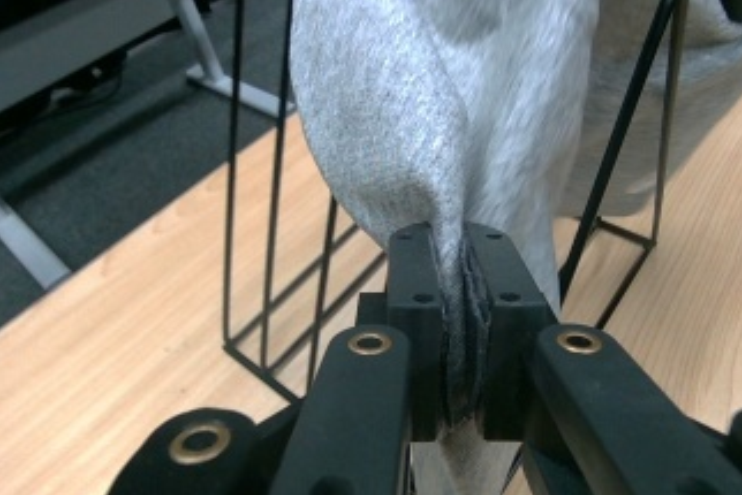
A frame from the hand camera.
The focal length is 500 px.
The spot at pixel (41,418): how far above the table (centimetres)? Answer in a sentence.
Its height is 0.0 cm.
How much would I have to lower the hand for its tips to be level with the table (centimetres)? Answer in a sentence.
The tips are 14.3 cm up.
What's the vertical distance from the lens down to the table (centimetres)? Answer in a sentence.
The camera is at 23.2 cm.
